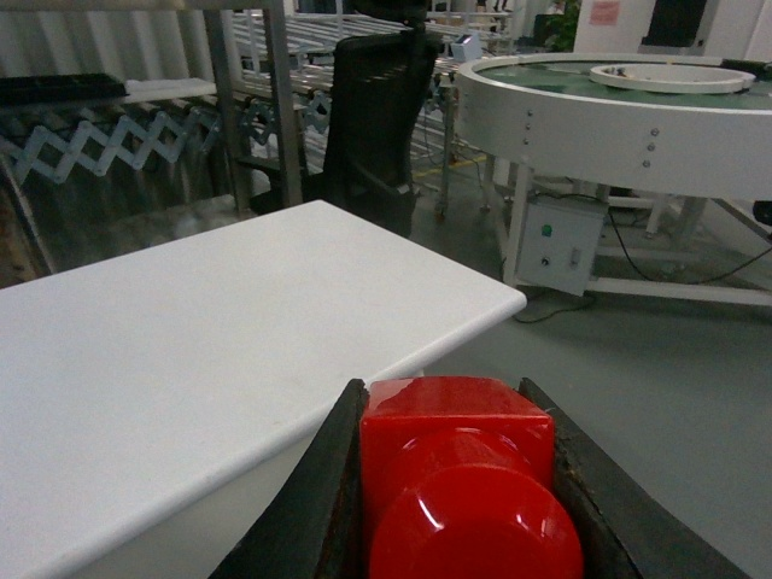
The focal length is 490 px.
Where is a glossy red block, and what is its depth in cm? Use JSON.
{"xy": [462, 506], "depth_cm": 6.4}
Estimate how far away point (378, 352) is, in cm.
54.8
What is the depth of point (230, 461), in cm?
41.2
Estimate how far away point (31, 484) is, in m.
0.40
